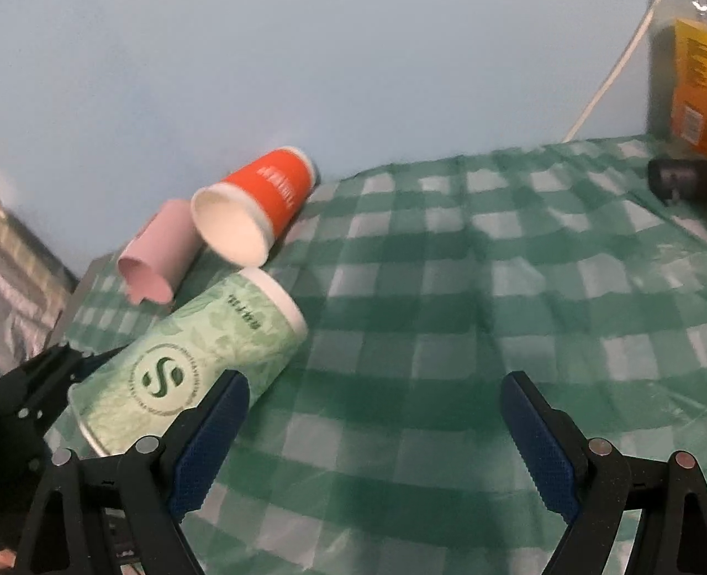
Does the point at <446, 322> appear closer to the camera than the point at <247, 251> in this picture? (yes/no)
Yes

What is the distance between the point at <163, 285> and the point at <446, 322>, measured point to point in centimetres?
I'd say 30 centimeters.

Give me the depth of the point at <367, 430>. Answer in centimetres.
It's about 18 centimeters away.

